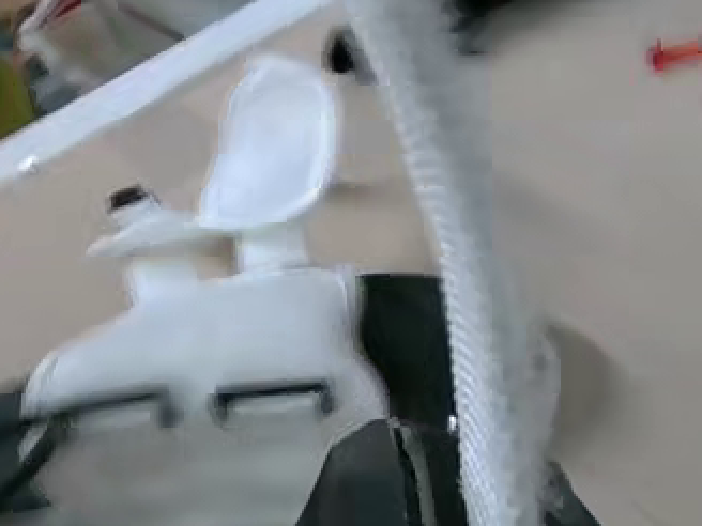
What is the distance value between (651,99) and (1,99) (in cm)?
70.3

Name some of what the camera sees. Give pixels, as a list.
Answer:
- strap (495, 383)

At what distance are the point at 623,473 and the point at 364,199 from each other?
8.04 inches

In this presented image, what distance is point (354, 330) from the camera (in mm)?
264

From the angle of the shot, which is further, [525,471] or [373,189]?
[373,189]

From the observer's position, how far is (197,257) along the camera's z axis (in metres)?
0.307

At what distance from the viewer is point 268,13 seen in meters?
0.724

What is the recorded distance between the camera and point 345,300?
26.9cm

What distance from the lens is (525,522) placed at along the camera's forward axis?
0.210 ft

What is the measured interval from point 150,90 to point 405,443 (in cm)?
62.8

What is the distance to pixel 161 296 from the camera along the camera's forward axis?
0.927ft

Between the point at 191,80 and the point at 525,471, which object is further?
the point at 191,80

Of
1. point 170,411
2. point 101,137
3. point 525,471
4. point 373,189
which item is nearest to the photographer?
point 525,471

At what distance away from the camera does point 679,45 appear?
0.418 metres

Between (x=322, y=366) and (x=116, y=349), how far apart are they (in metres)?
0.066

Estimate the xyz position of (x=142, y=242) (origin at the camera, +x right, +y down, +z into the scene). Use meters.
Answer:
(-0.077, -0.007, 0.310)

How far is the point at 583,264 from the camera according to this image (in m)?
0.307

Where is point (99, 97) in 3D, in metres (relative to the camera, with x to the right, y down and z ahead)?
(-0.204, -0.132, 0.696)
